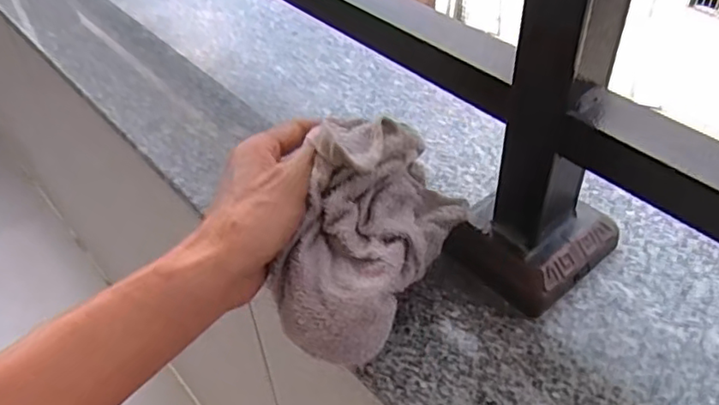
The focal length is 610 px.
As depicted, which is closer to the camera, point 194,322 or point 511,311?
point 194,322

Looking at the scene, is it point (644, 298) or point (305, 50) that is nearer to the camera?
point (644, 298)

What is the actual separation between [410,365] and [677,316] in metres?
0.186

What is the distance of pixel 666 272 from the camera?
17.14 inches

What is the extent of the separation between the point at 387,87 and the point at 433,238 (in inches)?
10.47

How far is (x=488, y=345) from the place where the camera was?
0.403 meters

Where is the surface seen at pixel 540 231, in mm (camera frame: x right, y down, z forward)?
(123, 20, 412)

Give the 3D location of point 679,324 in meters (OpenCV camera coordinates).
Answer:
(0.216, 0.083, 0.404)

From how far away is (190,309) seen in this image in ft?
1.157

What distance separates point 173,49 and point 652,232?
535 millimetres

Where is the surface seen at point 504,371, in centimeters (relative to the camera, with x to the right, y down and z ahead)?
(9.3, 10.8, 39.0)

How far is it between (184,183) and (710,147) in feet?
1.320

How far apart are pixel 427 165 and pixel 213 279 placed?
24.2 centimetres

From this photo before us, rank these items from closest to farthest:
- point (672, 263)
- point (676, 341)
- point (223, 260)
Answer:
point (223, 260)
point (676, 341)
point (672, 263)

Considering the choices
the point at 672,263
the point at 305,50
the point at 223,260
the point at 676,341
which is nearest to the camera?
the point at 223,260

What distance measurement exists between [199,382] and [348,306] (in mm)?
984

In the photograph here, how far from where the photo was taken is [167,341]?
0.351 m

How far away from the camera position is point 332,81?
0.636 m

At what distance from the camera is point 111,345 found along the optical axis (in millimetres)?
328

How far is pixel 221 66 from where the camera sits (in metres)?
0.668

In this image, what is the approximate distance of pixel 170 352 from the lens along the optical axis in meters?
0.358

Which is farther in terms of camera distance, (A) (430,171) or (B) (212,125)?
(B) (212,125)

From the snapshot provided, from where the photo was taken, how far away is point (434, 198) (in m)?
0.423
